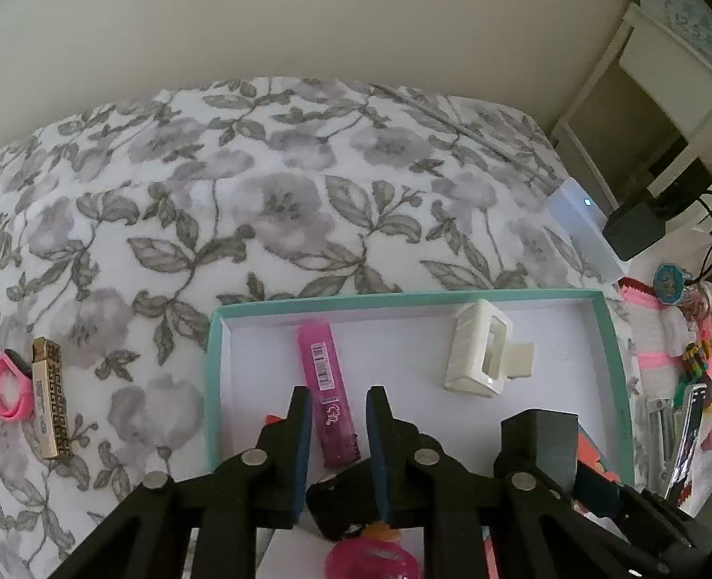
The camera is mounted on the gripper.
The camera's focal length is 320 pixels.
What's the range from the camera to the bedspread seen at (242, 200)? around 21.5 centimetres
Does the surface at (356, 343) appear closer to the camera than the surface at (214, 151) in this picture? yep
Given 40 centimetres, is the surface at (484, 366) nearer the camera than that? yep
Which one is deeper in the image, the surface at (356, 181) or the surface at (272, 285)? the surface at (356, 181)
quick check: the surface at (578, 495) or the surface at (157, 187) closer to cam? the surface at (578, 495)
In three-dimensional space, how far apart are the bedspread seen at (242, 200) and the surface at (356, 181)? around 8.5 centimetres
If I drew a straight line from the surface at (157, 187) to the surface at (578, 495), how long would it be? around 33.8 centimetres
